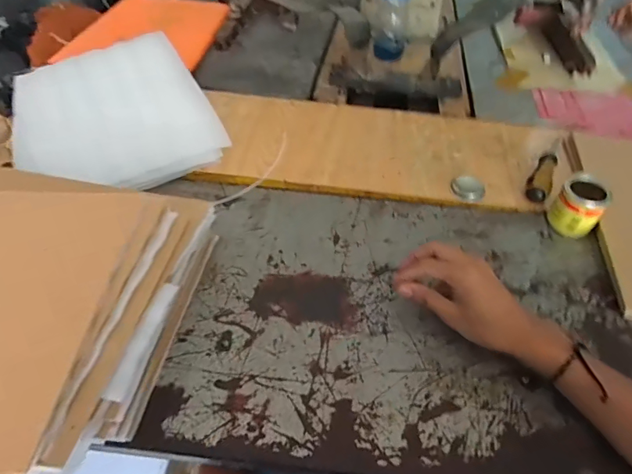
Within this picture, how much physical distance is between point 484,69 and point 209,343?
0.745m

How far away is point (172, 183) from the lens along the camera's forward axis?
609 millimetres

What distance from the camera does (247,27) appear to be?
3.085 feet

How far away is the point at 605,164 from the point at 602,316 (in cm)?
56.2

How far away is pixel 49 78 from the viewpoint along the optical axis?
68.1 cm

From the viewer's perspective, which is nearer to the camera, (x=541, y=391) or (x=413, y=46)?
(x=541, y=391)

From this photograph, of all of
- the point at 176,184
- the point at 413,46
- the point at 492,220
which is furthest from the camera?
the point at 413,46

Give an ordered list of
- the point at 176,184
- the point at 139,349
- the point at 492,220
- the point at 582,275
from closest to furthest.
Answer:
the point at 139,349 < the point at 582,275 < the point at 492,220 < the point at 176,184

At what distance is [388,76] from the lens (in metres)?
0.756

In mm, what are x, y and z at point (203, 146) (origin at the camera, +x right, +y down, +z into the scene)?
(-157, -129, 621)

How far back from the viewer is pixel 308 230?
0.547 meters

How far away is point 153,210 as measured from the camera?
0.413 m

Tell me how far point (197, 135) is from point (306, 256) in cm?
25.5

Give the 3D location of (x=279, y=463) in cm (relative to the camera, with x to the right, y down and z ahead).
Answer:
(-3.0, 19.1, 36.5)

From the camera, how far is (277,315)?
46.1 centimetres

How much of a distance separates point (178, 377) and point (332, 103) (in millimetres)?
509

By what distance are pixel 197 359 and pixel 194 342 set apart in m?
0.019

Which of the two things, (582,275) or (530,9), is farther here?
(530,9)

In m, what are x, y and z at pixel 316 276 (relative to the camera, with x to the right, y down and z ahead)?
(0.002, 0.045, 0.497)

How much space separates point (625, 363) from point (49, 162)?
73.7cm

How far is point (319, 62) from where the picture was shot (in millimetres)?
862

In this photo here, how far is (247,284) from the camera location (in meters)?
0.490

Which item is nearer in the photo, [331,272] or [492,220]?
[331,272]
